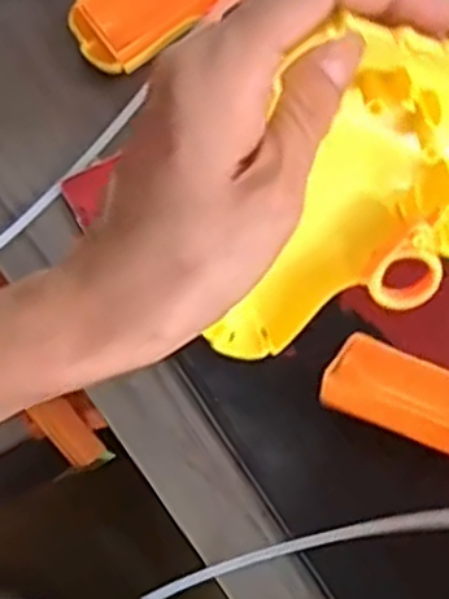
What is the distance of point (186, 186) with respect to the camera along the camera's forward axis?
0.801 ft

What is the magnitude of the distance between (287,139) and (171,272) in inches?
1.94

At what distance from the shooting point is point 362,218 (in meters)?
0.30

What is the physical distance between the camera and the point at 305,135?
0.26 m

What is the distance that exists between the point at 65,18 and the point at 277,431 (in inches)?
8.22

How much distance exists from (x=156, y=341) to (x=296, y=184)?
59mm

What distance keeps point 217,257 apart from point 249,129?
1.39 inches

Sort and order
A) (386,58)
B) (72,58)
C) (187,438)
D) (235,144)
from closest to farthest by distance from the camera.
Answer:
1. (235,144)
2. (386,58)
3. (187,438)
4. (72,58)

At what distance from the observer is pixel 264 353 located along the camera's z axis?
321 mm

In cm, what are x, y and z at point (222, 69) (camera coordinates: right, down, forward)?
(0.0, -5.9, 24.2)

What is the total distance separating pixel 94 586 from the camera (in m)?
0.48

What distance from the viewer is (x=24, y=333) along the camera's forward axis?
0.26 meters

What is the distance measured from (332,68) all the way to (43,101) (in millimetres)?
184

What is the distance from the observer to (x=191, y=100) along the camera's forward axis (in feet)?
0.79

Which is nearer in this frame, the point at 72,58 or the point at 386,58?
the point at 386,58

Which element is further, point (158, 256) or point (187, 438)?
point (187, 438)

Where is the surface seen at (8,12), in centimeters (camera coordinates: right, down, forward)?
(-9.8, -13.1, 43.8)

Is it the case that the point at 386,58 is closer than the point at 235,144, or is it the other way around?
the point at 235,144

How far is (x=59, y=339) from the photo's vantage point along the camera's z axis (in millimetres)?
259

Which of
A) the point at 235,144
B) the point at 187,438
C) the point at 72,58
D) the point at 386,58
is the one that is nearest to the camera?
the point at 235,144

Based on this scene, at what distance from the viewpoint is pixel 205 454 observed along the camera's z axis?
0.35 metres

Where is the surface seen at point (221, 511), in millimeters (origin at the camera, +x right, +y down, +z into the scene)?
(-1, 83, 345)

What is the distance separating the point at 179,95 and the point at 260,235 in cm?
4.2
